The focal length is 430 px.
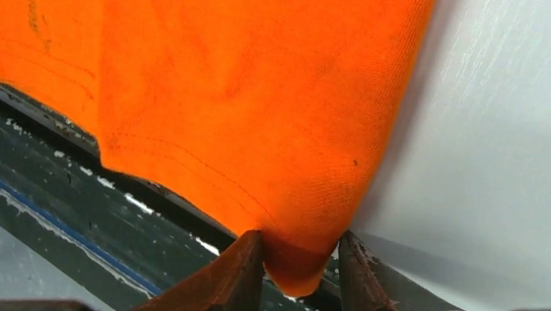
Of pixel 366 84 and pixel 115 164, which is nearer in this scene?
pixel 366 84

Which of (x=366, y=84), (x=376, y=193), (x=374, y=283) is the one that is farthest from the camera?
(x=376, y=193)

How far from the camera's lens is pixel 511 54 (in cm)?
9.5

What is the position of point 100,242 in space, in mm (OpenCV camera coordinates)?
(-103, 51, 256)

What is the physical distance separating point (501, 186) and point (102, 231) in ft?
0.703

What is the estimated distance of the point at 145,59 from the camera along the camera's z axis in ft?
0.490

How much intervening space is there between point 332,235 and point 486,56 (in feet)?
0.230

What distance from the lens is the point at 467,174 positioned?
11.4 centimetres

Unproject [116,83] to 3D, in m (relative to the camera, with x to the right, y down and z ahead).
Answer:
(-0.057, -0.026, 0.158)

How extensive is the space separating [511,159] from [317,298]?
0.339ft

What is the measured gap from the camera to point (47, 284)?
13.13 inches

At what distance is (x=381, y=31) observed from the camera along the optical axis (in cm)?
10.4

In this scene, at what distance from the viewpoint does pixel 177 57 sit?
143mm

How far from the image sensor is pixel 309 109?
12.3 centimetres

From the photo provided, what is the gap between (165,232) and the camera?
0.705 feet

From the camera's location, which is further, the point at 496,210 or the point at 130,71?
the point at 130,71

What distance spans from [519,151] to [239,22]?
0.083m

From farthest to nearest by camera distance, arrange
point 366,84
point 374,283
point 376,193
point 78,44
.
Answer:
point 78,44
point 376,193
point 366,84
point 374,283

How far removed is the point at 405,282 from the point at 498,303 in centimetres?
5.7

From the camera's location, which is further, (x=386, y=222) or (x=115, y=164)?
(x=115, y=164)

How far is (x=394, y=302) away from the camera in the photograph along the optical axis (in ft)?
0.260

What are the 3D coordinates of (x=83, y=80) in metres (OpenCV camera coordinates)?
(-0.076, -0.030, 0.176)

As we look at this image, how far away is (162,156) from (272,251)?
0.055 metres
